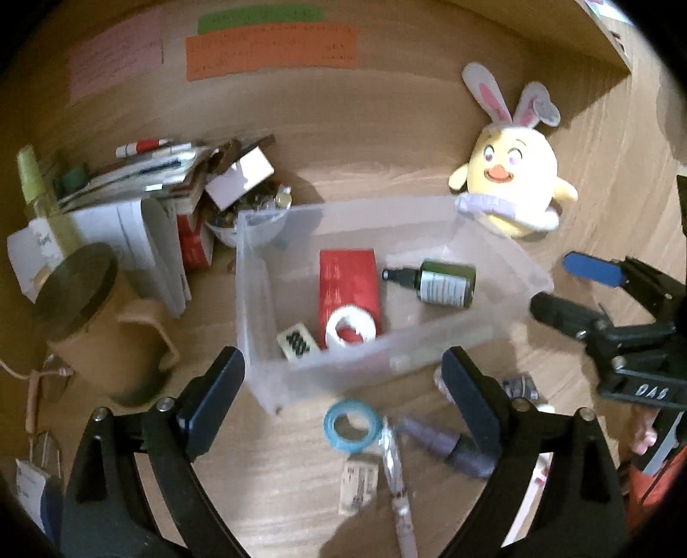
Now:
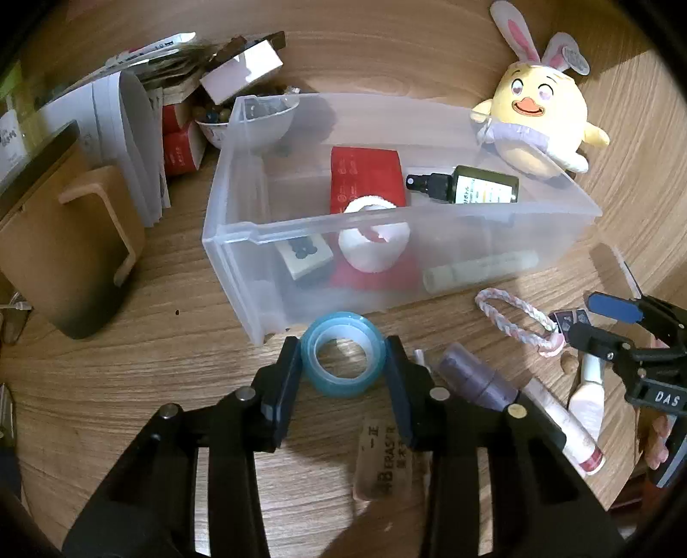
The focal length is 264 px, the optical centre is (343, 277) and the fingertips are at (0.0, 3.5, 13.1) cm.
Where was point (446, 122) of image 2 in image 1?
[418, 211]
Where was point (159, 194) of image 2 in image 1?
[182, 290]
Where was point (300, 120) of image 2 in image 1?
[293, 217]
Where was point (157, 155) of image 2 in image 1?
[177, 258]
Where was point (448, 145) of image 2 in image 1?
[423, 223]
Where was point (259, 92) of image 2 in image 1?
[256, 194]
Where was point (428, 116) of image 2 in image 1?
[402, 209]
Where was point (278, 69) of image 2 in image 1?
[270, 175]
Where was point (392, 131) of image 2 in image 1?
[372, 221]
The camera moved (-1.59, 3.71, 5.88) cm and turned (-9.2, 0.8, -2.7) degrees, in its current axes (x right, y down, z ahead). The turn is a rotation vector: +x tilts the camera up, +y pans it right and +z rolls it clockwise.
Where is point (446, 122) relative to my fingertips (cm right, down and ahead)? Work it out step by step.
In image 1: (418, 211)
Lens distortion: too large to triangulate
Depth by eye ≈ 21.4 cm
Right of the camera ≈ 10.1 cm
Down from the camera ≈ -15.3 cm
From the fingertips = (right, down, depth) − fingertips = (10.1, -15.3, 21.4) − (0.0, 3.5, 13.1) = (10.1, -18.8, 8.3) cm
Between the fingers? no
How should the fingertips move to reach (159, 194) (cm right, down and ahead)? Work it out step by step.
In image 1: (182, 290)
Lens distortion: too large to triangulate
Depth by eye ≈ 17.3 cm
Right of the camera ≈ -15.3 cm
Down from the camera ≈ -6.9 cm
From the fingertips = (right, down, depth) − fingertips = (-15.3, -6.9, 17.3) − (0.0, 3.5, 13.1) = (-15.3, -10.4, 4.2) cm
Between the fingers? no
